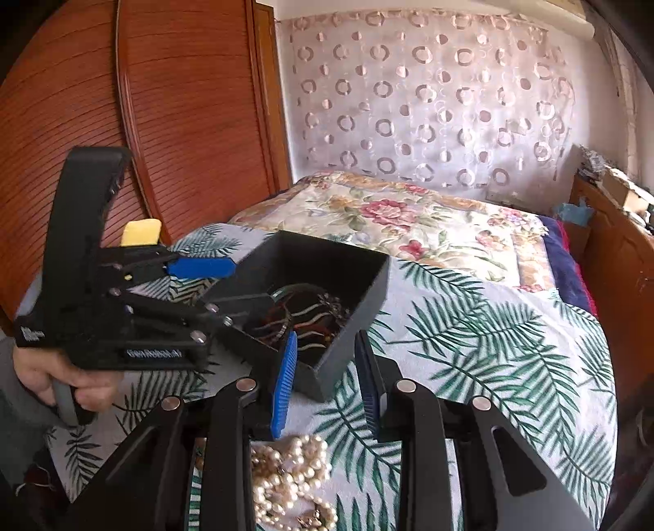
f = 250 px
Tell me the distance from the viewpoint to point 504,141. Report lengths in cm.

128

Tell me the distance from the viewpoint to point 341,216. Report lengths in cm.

103

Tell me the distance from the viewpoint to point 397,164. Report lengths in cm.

182

